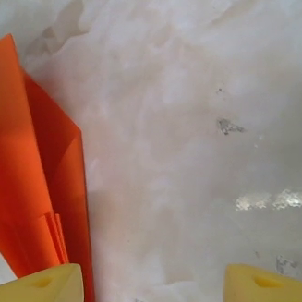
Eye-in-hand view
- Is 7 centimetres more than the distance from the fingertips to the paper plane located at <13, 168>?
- nope
